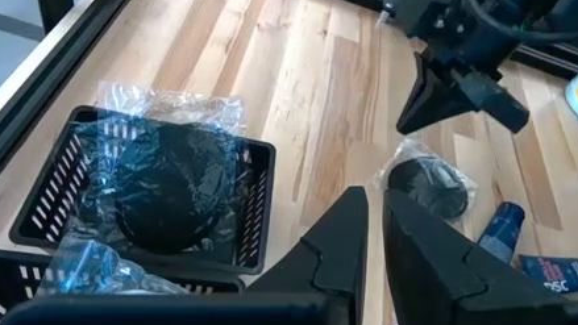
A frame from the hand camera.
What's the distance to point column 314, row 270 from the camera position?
6.5 cm
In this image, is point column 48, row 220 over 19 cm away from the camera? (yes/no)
yes
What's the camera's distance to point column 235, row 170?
34.8 cm
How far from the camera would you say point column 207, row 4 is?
53.2 cm
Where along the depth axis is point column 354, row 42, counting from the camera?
56.2 cm
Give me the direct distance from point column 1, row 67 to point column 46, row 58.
132.3 cm
